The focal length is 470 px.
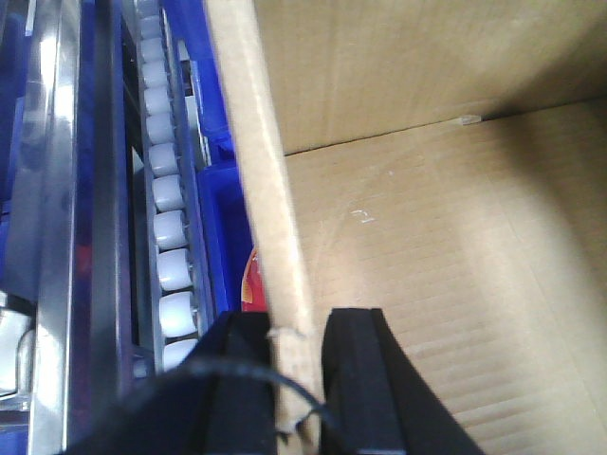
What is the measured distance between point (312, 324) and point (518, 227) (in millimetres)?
263

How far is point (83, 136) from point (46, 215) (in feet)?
0.284

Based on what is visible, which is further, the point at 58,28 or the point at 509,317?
the point at 58,28

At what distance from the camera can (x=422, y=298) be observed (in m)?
0.289

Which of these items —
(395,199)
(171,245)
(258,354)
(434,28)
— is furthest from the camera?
(171,245)

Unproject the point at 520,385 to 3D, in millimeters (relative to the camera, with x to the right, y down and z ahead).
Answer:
(133, 104, 274)

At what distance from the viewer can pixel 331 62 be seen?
9.62 inches

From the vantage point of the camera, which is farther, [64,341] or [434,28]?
[64,341]

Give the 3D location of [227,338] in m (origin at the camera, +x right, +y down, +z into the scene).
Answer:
(-0.013, 0.027, 0.096)

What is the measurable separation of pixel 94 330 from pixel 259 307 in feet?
0.432

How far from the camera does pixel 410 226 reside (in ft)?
1.003

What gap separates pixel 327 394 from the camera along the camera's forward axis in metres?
0.084

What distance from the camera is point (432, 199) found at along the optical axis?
313mm

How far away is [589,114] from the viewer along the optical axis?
13.42 inches

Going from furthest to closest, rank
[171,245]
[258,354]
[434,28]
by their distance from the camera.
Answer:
[171,245]
[434,28]
[258,354]

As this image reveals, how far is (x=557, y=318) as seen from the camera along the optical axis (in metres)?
0.287

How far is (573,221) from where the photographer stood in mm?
308

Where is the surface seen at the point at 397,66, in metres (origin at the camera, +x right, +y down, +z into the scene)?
(0.060, -0.078, 0.262)

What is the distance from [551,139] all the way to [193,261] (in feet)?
0.938

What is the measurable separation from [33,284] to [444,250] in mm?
287

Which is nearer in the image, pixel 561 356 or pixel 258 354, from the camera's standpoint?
pixel 258 354

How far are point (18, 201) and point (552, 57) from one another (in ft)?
1.310

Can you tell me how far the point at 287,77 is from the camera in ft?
0.817
